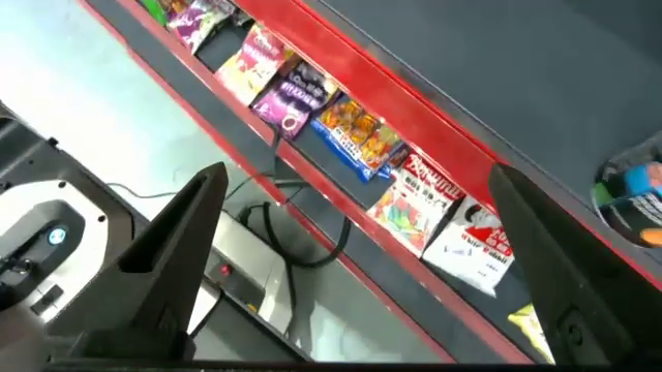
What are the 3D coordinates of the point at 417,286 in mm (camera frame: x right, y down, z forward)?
(247, 287, 1006)

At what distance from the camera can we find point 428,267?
2.075 feet

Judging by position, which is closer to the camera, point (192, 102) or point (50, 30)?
point (192, 102)

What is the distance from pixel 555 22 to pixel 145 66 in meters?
1.386

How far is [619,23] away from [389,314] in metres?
0.939

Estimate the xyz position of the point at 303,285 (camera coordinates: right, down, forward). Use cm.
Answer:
(-9.4, 30.9, 109.2)

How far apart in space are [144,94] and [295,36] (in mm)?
1250

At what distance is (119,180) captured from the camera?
48.46 inches

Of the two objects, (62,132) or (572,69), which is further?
(62,132)

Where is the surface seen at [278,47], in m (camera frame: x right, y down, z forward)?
(-0.114, -0.298, 0.711)

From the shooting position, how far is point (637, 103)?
251 millimetres

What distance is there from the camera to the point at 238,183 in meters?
1.176

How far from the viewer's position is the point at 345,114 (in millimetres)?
673

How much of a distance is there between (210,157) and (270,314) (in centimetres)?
61.5

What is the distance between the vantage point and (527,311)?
1.948ft

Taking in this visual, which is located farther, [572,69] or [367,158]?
[367,158]

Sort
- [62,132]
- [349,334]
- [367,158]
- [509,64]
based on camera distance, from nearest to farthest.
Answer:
1. [509,64]
2. [367,158]
3. [349,334]
4. [62,132]

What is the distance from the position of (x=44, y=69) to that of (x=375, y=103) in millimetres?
1695

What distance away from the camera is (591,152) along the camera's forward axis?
0.236 m

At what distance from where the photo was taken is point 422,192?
62.7cm

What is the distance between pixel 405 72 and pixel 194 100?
3.651 feet

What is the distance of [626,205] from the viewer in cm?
19.9

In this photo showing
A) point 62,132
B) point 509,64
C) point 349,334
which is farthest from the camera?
point 62,132
